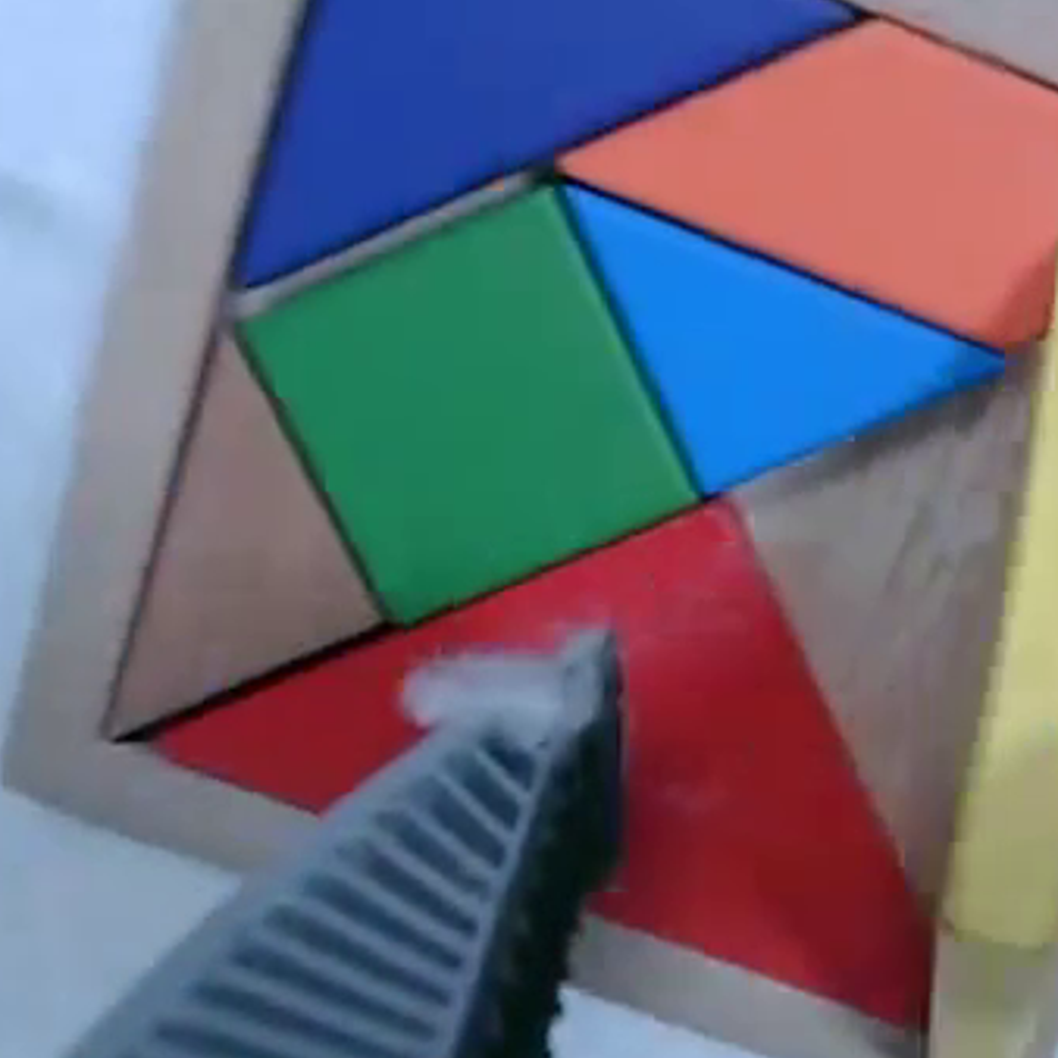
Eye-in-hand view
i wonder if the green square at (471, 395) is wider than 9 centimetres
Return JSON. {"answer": false}
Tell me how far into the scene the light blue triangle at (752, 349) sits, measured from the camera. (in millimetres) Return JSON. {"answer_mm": 145}
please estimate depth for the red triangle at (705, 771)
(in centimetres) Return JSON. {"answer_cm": 15.9}
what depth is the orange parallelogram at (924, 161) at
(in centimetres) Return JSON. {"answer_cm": 14.2}
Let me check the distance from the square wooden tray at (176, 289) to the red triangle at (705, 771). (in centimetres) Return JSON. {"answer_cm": 7.8}
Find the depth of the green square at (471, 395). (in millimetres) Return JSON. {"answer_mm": 149}
